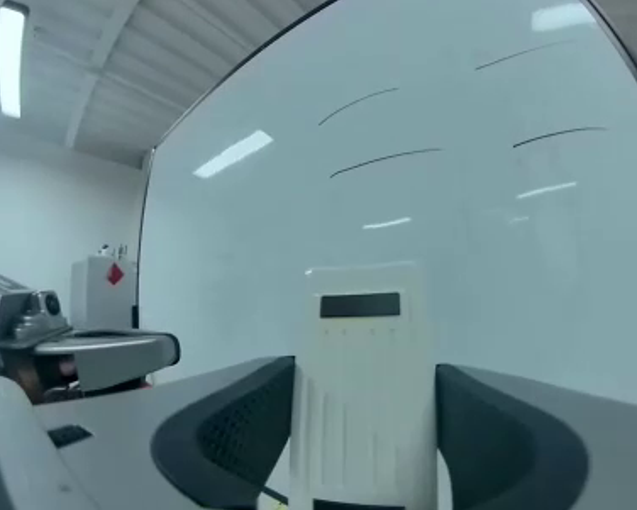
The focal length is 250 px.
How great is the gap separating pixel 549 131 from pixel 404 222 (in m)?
0.16

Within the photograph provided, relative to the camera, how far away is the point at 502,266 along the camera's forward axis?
178mm

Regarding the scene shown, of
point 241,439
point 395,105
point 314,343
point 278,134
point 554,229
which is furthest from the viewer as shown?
point 278,134

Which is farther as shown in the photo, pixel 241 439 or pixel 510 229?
pixel 510 229

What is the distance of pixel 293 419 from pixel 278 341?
262mm

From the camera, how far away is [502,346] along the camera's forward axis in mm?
174

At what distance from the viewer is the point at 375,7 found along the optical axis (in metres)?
0.28

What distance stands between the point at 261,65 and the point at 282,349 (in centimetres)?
50.3

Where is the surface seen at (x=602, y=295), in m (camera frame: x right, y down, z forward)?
(0.215, 0.037, 0.122)

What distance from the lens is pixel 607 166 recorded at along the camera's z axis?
0.12m

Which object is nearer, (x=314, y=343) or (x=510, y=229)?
(x=314, y=343)

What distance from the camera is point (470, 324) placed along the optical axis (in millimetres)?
193

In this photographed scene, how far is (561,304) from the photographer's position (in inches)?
5.68

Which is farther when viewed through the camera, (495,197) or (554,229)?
(495,197)

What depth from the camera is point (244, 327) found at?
38.4cm

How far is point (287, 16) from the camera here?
3.869 feet

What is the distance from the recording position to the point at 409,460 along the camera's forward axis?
71mm

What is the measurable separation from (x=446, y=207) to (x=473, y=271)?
0.212ft

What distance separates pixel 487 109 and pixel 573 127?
0.08 metres

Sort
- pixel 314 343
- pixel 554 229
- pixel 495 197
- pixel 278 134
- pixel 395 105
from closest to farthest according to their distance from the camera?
1. pixel 314 343
2. pixel 554 229
3. pixel 495 197
4. pixel 395 105
5. pixel 278 134

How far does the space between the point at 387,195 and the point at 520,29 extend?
245 mm

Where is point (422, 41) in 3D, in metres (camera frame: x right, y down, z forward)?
(0.114, -0.259, 0.231)

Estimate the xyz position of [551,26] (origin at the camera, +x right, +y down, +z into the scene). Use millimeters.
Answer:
(230, -243, 135)
